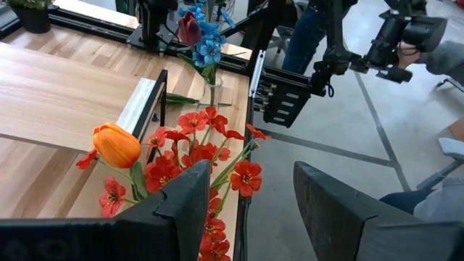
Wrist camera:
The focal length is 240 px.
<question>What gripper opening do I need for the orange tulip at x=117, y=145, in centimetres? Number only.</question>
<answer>2.8</answer>
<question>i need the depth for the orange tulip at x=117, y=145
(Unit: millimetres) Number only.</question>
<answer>200</answer>
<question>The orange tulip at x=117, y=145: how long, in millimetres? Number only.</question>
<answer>43</answer>
